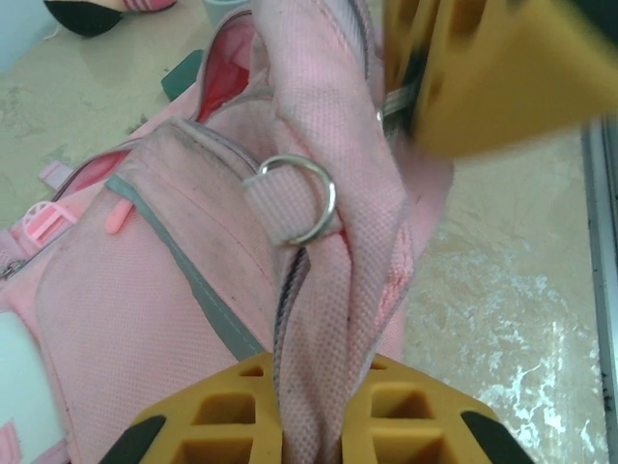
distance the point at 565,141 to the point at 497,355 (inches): 8
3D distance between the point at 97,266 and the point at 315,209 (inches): 8
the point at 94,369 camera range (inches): 8
